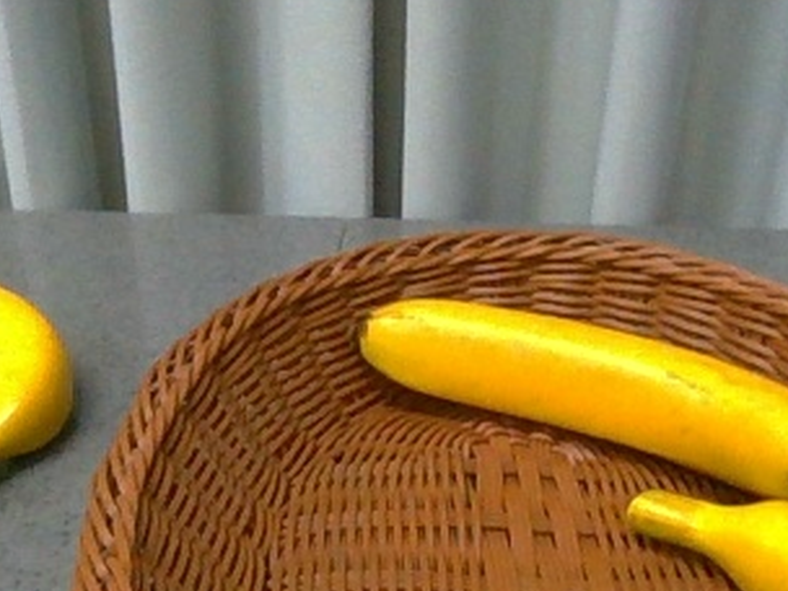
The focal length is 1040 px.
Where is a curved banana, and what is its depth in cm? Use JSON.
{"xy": [695, 408], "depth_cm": 34.5}
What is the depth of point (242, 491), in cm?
34.2
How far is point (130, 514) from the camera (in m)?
0.26
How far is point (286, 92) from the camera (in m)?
0.63
